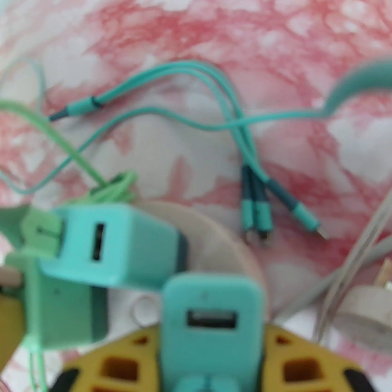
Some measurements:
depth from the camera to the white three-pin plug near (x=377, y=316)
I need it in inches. roughly 3.6 inches
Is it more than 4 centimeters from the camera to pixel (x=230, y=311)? yes
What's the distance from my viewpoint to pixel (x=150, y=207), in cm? roughly 13.3 centimeters
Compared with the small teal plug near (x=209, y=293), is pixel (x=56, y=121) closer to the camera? no
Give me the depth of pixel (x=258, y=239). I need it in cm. roughly 14.9 centimeters
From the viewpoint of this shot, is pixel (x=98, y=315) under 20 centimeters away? yes
